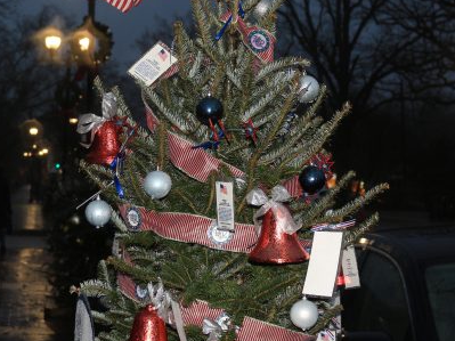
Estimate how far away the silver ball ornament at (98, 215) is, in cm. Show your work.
Edge pixels: (88, 202), (108, 223)
Actual size: about 11.7 cm
Size in pixels = sqrt((108 - 88)^2 + (223 - 202)^2) = 29 px
Focal length: about 1150 px
Distance = focal length * actual size / size in pixels = 1150 * 11.7 / 29 = 464.0 cm
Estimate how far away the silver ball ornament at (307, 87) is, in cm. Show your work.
Edge pixels: (307, 74), (307, 103)
Actual size: about 12.1 cm
Size in pixels = 103 - 74 = 29 px
Distance = focal length * actual size / size in pixels = 1150 * 12.1 / 29 = 479.8 cm
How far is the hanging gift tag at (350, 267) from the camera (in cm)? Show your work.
Edge pixels: (347, 246), (352, 288)
Actual size: about 17.4 cm
Size in pixels = sqrt((352 - 347)^2 + (288 - 246)^2) = 42 px
Distance = focal length * actual size / size in pixels = 1150 * 17.4 / 42 = 476.4 cm
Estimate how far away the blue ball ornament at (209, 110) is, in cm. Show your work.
Edge pixels: (207, 96), (207, 125)
Actual size: about 11.0 cm
Size in pixels = 125 - 96 = 29 px
Distance = focal length * actual size / size in pixels = 1150 * 11.0 / 29 = 436.2 cm
